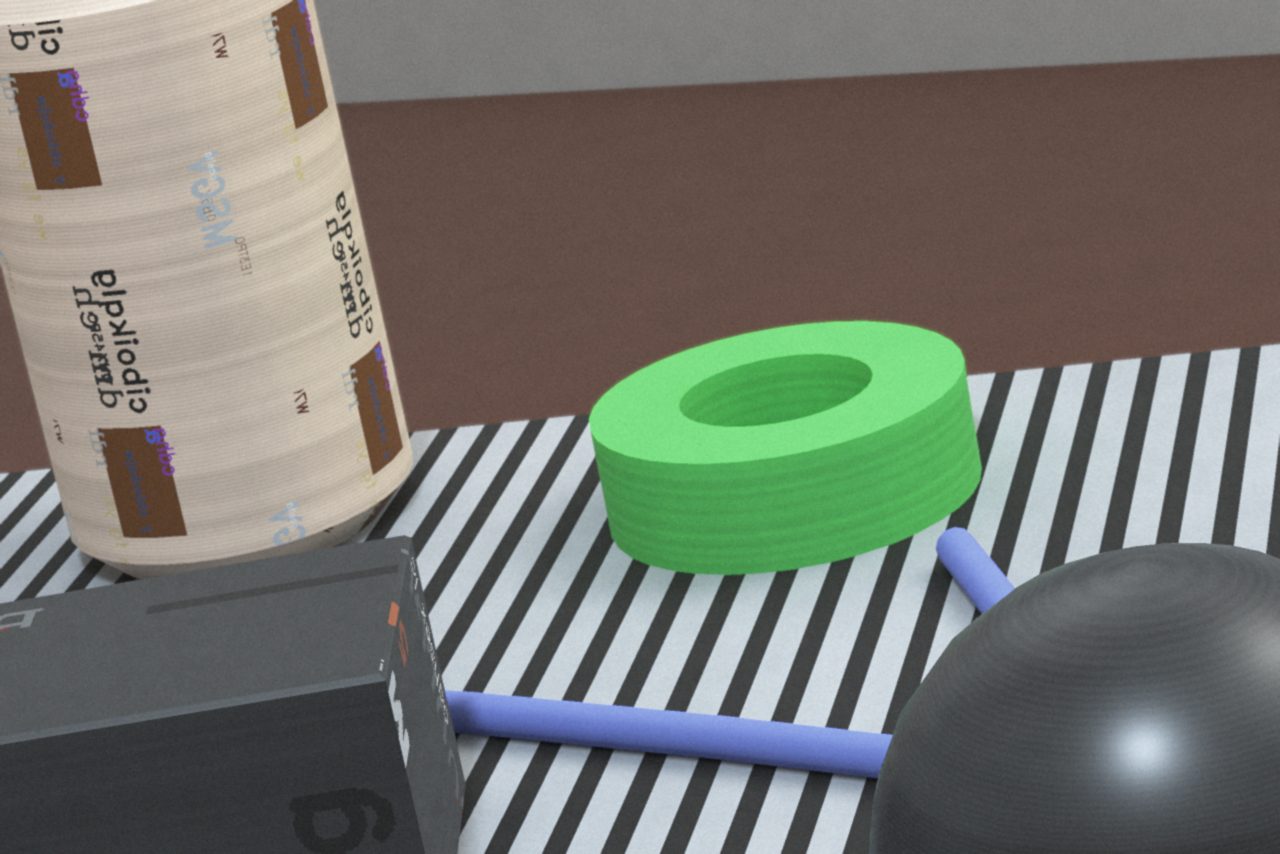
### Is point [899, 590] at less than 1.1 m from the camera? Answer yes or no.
yes

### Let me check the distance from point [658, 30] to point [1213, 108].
0.66 m

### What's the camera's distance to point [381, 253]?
3.41 m

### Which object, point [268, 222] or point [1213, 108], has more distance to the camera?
point [1213, 108]

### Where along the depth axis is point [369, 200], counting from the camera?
3.59 m

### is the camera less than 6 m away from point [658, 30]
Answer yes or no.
yes

